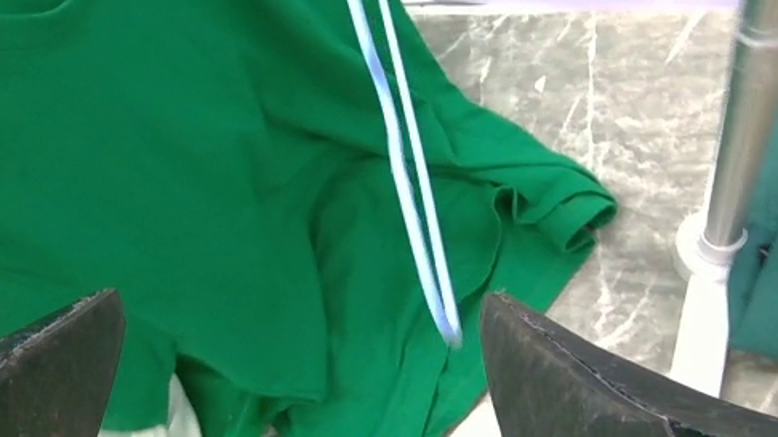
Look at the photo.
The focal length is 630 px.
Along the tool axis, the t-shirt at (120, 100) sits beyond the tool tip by 22.1 cm.
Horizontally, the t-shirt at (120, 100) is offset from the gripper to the left.
